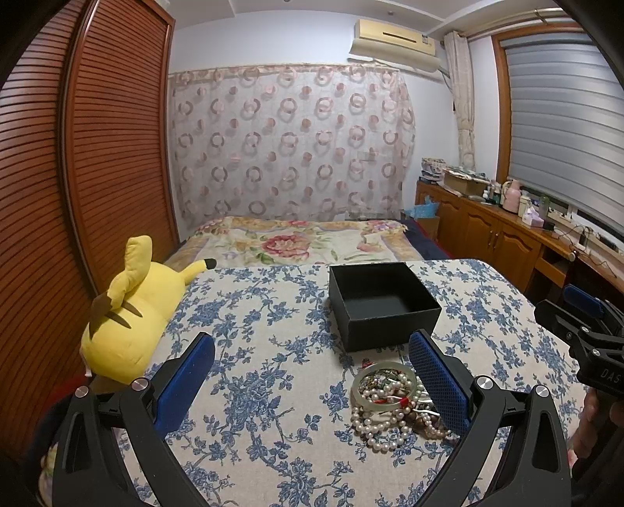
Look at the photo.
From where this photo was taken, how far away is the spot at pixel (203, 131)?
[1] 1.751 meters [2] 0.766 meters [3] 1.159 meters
[1]
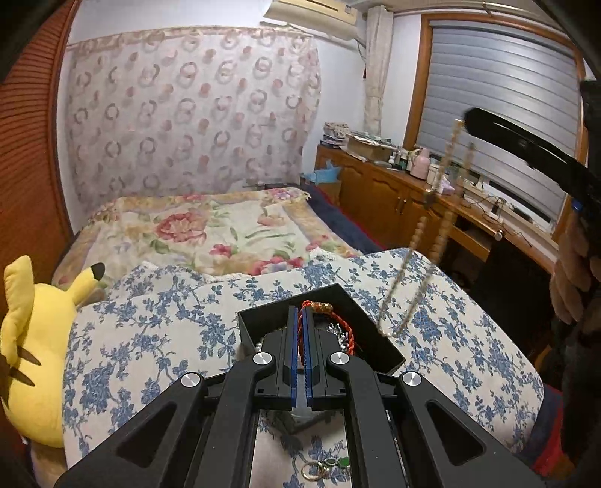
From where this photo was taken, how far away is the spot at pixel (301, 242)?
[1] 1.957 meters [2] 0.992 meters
[2]
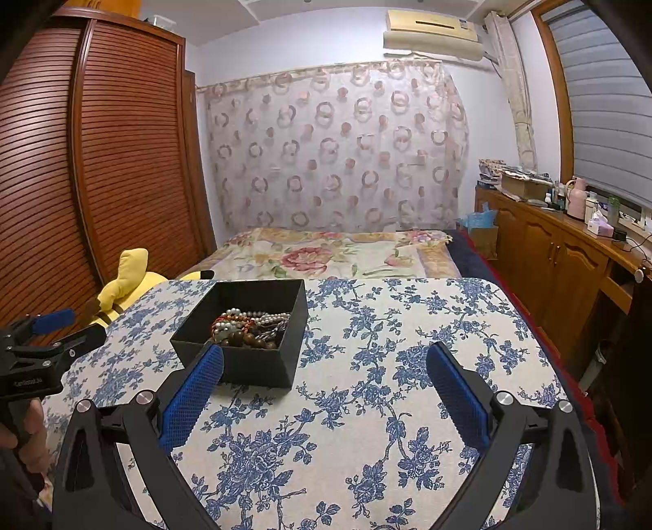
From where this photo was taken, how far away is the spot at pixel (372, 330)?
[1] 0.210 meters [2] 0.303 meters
[2]
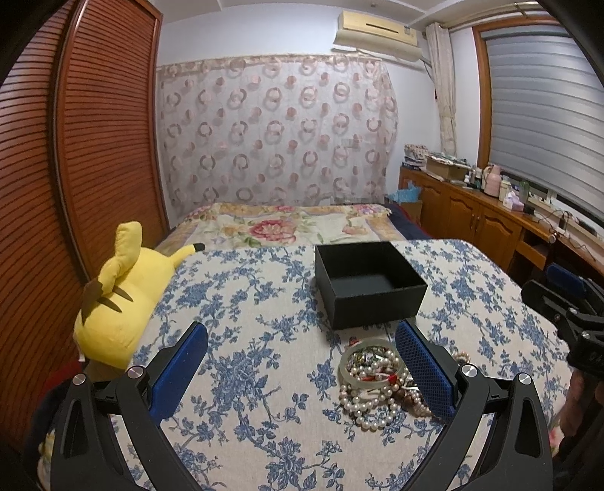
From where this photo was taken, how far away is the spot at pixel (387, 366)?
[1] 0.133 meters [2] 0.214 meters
[2]
